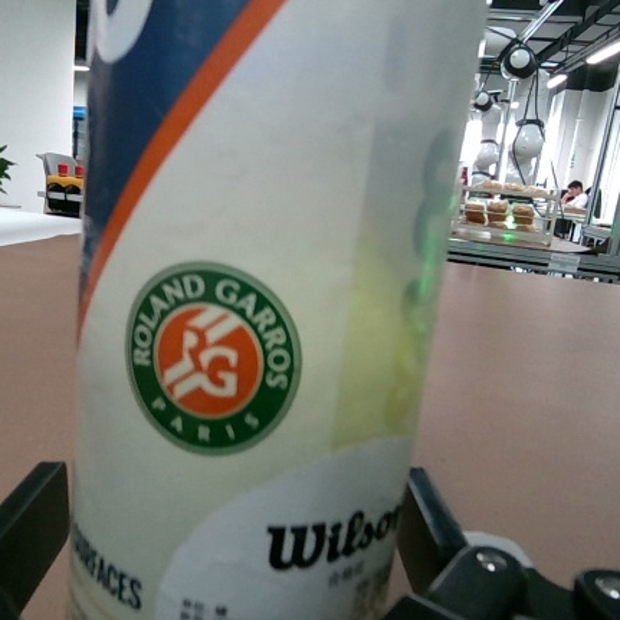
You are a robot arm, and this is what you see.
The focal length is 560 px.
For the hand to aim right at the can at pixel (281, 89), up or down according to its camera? up
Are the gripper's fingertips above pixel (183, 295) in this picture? no
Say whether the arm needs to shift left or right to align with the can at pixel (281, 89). right
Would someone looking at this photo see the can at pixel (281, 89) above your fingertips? yes
